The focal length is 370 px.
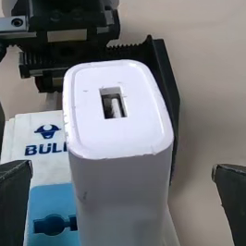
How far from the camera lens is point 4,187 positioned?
80 mm

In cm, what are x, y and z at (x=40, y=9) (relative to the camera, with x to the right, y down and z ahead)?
(-3.7, -5.1, 16.2)

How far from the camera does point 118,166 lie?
0.271ft

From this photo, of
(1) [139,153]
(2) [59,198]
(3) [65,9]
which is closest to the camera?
(1) [139,153]

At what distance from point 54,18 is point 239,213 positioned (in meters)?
0.114

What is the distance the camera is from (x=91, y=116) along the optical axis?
0.300 ft

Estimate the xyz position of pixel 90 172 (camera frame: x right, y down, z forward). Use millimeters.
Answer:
(-7, 11, 82)

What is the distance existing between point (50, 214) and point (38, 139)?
4.0 centimetres

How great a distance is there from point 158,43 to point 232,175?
103 mm

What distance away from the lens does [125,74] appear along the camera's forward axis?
0.108 metres

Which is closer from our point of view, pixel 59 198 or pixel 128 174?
pixel 128 174

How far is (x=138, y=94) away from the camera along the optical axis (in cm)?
10.0

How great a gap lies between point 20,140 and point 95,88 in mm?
56

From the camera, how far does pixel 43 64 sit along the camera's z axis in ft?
0.599

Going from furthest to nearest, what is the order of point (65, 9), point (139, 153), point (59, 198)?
point (65, 9), point (59, 198), point (139, 153)

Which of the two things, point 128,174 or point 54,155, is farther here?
point 54,155

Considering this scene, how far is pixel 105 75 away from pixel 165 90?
70 mm

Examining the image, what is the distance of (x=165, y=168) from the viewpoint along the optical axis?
0.086m

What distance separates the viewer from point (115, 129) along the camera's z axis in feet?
0.289

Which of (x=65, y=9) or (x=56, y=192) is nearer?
(x=56, y=192)

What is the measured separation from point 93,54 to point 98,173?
0.112 meters

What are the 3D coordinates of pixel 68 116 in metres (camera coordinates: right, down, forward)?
(-0.014, -0.002, 0.091)

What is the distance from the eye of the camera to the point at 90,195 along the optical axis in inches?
3.36
